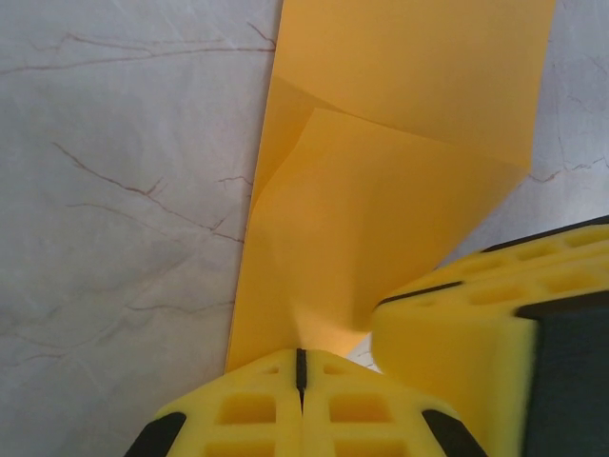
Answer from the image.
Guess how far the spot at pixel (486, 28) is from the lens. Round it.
Around 0.11 metres.
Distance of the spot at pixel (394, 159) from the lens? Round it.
Around 0.10 metres.
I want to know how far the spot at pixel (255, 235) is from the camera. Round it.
Around 0.08 metres.
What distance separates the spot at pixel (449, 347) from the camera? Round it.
Around 0.07 metres.
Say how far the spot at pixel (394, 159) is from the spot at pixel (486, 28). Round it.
Around 0.05 metres.
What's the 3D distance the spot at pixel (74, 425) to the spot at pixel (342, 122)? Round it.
Around 0.08 metres.
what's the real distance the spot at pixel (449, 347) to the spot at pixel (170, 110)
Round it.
Around 0.07 metres.
